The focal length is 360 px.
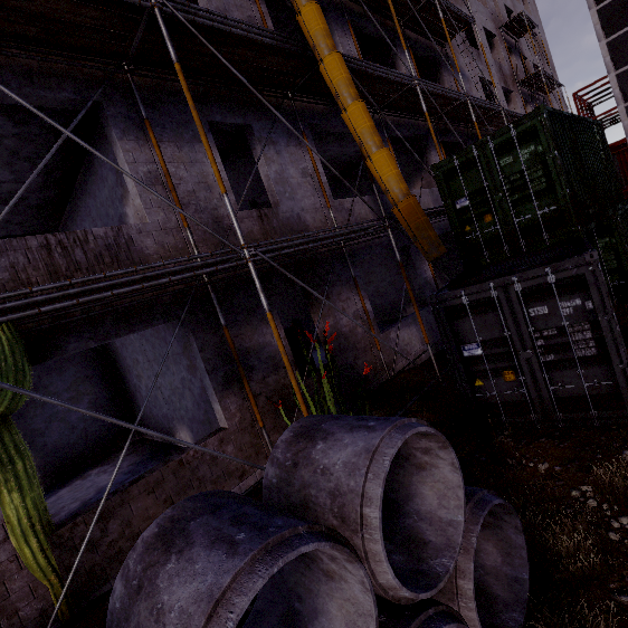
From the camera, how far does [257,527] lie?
6.93 feet

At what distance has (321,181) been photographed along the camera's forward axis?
9.24m

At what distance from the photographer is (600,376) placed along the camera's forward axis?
507cm

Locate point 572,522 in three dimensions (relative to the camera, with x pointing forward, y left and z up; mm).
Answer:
(3831, -2828, -2266)

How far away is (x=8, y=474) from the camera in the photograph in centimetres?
477

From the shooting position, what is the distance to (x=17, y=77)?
559cm

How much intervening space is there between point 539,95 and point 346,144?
2587 cm

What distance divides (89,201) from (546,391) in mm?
11084

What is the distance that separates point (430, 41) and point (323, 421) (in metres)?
19.7

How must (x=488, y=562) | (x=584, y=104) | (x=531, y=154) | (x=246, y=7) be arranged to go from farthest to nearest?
(x=584, y=104) > (x=246, y=7) > (x=531, y=154) > (x=488, y=562)

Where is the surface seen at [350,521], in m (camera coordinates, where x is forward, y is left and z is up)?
(2.40, -0.25, -1.37)

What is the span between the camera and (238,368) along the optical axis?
6855 mm

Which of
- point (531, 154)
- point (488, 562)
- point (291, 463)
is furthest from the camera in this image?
point (531, 154)

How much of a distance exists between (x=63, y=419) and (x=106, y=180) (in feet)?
26.1

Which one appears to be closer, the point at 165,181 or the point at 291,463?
the point at 291,463

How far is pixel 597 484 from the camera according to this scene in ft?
13.5

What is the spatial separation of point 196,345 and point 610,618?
6.19 metres

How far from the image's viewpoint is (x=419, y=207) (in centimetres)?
620

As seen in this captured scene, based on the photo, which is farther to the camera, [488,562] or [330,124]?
[330,124]

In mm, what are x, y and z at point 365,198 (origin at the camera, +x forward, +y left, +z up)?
(10806, -1617, 3554)

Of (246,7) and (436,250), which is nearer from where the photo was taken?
(436,250)

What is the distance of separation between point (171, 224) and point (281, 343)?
3.20m

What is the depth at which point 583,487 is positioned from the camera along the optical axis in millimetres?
4202
